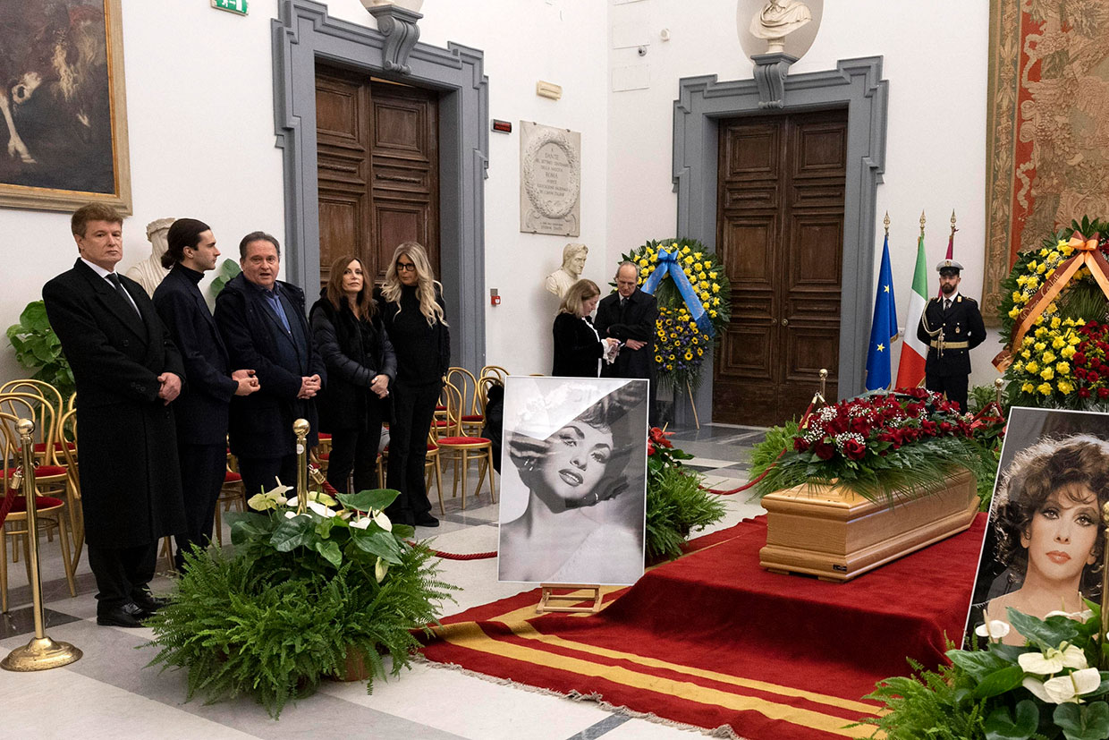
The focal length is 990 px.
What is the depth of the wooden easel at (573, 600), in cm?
418.0
